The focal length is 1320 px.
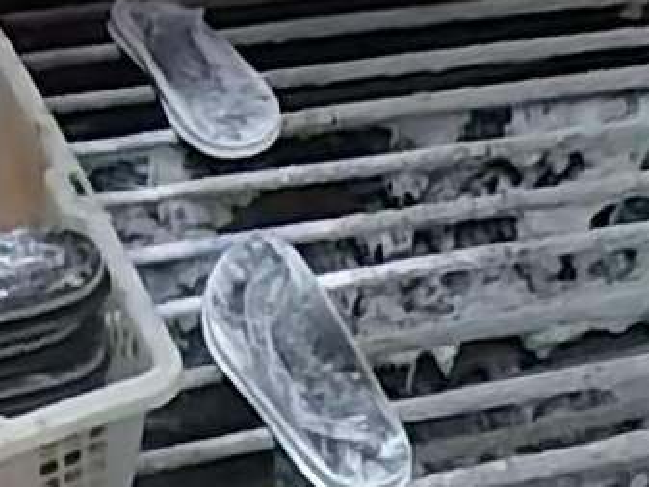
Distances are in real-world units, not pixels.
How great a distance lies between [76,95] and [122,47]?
0.060m

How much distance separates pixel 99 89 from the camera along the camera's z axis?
46.90 inches

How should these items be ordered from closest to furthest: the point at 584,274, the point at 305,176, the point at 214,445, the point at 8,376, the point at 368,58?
the point at 8,376 < the point at 214,445 < the point at 305,176 < the point at 368,58 < the point at 584,274

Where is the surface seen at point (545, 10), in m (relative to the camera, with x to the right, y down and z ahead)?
(0.225, -0.238, 1.380)

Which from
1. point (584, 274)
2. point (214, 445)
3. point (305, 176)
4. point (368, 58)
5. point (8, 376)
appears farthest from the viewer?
point (584, 274)

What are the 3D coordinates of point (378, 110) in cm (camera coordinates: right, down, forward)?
(5.0, -12.5, 125.3)

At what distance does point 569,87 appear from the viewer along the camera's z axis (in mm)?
1299

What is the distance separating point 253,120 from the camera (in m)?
1.128

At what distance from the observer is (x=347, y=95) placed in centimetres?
125.2

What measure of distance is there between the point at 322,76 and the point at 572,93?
0.248 meters

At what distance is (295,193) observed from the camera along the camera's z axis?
3.715 ft

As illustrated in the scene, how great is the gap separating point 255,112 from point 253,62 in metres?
0.104

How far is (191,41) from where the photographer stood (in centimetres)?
118.4

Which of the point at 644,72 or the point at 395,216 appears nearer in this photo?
the point at 395,216

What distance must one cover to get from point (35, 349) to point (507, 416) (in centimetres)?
91.9

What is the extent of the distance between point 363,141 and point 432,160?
0.070 metres

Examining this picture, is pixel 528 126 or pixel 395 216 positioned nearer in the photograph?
pixel 395 216

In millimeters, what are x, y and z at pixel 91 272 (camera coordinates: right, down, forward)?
(-120, 15, 674)

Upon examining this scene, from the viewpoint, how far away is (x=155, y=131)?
113.6 cm

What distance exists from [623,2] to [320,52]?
36.4cm

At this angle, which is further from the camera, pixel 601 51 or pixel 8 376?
pixel 601 51

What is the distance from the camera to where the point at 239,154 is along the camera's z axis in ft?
3.661

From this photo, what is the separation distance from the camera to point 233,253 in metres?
1.000
